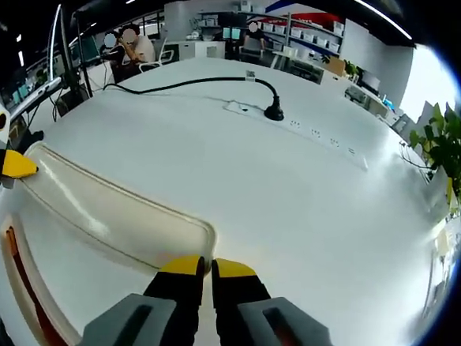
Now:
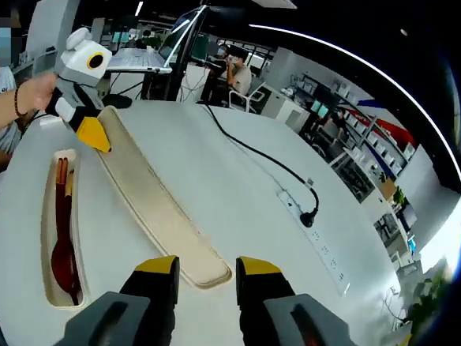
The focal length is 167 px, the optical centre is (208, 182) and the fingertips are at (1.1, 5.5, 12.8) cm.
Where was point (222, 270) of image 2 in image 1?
[202, 234]
